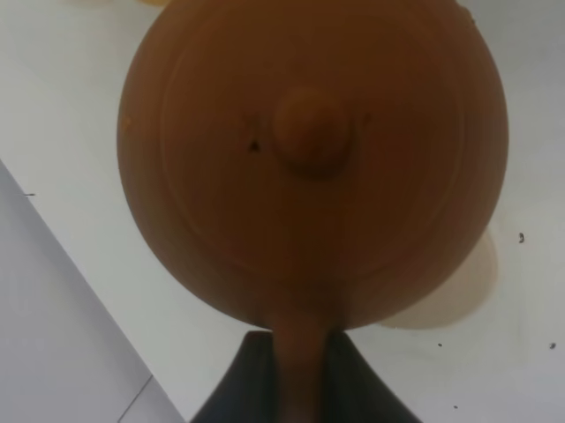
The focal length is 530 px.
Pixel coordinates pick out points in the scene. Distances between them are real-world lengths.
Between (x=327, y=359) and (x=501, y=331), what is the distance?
20.6cm

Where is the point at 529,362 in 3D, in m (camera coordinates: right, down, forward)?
(0.128, 0.078, 0.286)

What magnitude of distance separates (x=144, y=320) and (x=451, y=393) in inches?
8.86

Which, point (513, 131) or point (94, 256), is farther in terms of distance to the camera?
point (94, 256)

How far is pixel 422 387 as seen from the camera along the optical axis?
33.2 centimetres

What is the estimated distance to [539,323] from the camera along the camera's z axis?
269 mm

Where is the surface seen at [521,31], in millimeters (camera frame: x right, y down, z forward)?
(89, -70, 205)

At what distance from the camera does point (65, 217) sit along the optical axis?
36.7 centimetres

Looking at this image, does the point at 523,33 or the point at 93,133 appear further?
the point at 93,133

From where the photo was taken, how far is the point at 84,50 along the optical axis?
28.2 cm

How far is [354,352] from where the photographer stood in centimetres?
10.7

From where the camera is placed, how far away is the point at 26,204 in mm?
374

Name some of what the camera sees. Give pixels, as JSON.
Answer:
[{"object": "brown teapot", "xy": [313, 159]}]

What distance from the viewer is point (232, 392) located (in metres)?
0.092

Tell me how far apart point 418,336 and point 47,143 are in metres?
0.250

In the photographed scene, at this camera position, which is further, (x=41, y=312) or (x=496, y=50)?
(x=41, y=312)

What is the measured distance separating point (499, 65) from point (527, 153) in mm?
41

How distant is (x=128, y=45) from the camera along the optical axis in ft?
0.895
